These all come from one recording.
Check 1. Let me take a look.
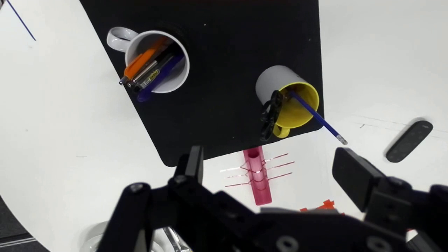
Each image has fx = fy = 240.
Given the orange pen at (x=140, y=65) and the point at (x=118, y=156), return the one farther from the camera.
the point at (x=118, y=156)
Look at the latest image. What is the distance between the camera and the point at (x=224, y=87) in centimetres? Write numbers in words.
forty-six centimetres
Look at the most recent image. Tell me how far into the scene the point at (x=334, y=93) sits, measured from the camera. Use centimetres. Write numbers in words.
forty-nine centimetres
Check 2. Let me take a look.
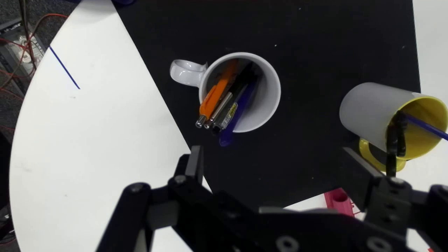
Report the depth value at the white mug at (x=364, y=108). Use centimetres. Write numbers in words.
thirty-two centimetres
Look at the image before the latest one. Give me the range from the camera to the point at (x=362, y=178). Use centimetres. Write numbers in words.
thirteen centimetres
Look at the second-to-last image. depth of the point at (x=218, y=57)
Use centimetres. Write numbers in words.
forty-three centimetres
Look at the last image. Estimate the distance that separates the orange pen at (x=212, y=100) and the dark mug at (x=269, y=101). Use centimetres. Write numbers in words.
seven centimetres
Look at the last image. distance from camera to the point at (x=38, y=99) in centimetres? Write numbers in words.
thirty-five centimetres
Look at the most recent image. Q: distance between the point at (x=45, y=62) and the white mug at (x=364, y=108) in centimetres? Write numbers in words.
forty-four centimetres
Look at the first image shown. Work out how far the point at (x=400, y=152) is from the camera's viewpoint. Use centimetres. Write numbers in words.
fifty-six centimetres
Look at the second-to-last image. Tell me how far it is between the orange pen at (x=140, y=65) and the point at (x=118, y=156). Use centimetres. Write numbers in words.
twenty-seven centimetres
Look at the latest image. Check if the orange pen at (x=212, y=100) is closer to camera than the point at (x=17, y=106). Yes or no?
yes
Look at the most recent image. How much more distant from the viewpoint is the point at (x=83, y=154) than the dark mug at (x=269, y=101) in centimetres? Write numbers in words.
eleven centimetres
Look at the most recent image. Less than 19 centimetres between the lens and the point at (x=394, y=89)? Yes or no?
no
